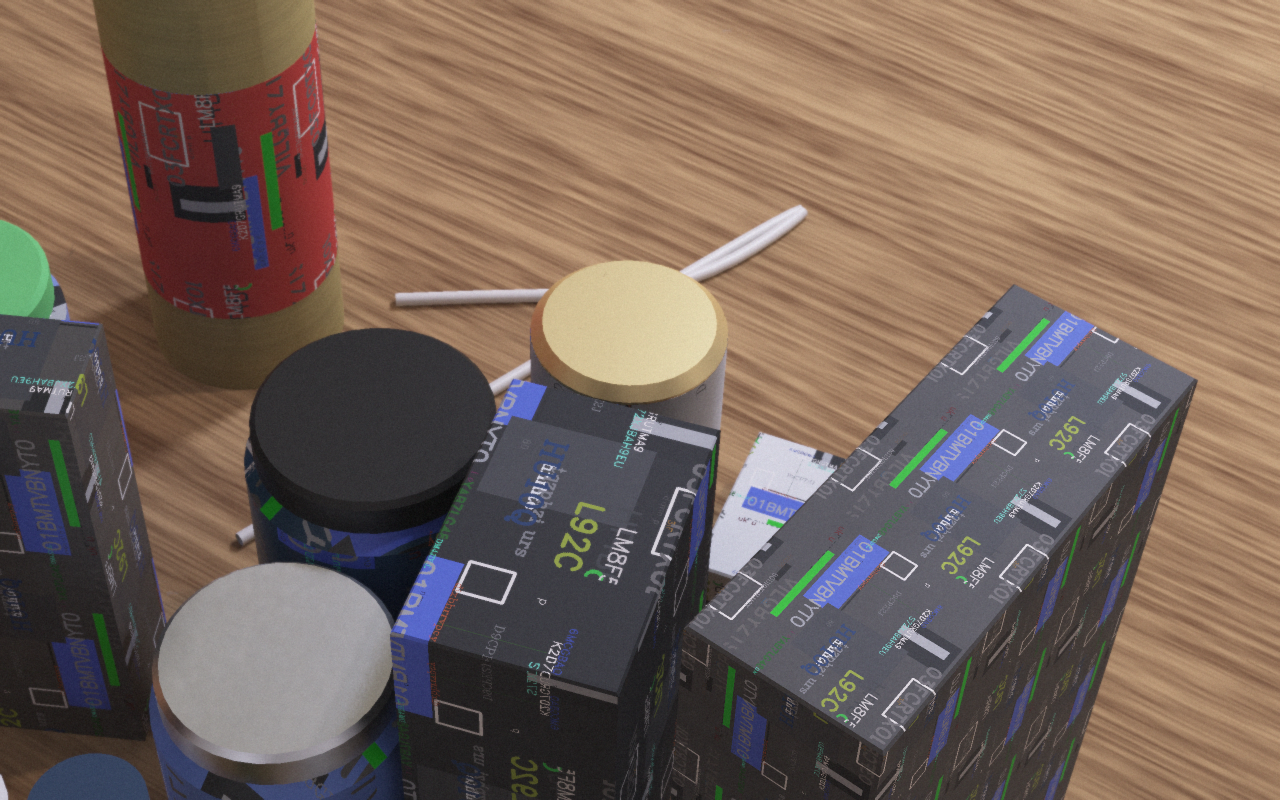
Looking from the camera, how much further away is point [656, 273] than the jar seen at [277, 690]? 10.5 centimeters
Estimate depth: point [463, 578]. 61.0 centimeters
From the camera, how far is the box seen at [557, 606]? 60.4 centimeters
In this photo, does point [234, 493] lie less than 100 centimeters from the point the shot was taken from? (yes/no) Yes
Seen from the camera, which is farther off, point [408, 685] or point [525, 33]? Point [525, 33]
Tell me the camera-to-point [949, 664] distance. 51.9 centimeters
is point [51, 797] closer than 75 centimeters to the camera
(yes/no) Yes
